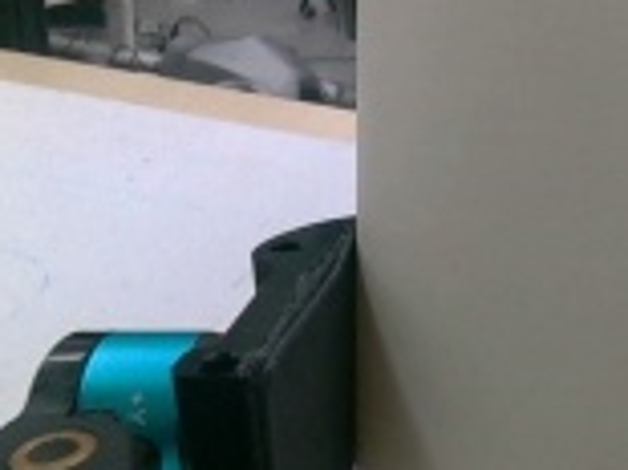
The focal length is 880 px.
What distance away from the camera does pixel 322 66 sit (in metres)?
2.971

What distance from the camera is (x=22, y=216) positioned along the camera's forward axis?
1.427 ft

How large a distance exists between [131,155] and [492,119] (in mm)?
439

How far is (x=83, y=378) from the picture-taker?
8.9cm

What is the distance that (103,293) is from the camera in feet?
1.228

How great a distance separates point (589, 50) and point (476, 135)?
0.53 inches

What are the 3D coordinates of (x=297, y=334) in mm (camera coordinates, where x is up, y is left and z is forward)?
(-9, 1, 84)

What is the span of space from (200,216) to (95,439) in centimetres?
36.7

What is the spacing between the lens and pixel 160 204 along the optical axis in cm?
45.2

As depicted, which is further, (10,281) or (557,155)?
(10,281)

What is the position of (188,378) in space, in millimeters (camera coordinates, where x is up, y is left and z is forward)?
(-12, 10, 78)

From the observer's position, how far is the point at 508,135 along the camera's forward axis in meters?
0.083

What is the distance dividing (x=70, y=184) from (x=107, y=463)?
1.352 feet

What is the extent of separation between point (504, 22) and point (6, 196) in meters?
0.404

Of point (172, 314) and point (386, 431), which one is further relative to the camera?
point (172, 314)

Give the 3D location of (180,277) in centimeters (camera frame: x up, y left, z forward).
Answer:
(-1.8, 5.2, 38.7)

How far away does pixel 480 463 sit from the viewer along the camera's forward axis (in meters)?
0.087

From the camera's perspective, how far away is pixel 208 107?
60.5cm

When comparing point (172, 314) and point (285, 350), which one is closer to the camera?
point (285, 350)

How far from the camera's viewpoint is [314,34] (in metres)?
3.310
